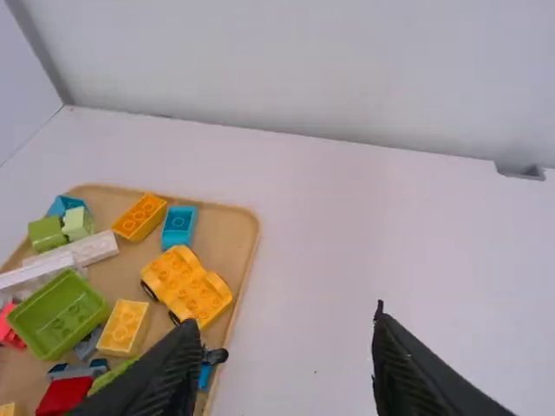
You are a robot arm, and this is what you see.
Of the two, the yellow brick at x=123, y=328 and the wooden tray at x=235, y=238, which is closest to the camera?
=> The yellow brick is closest.
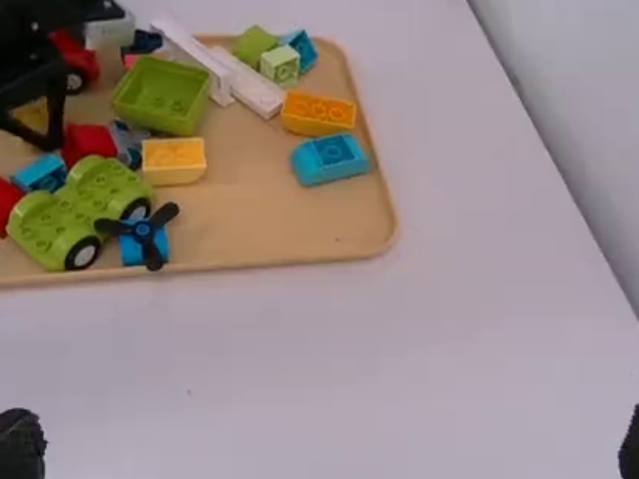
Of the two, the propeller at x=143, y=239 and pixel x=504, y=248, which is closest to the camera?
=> The propeller at x=143, y=239 is closest.
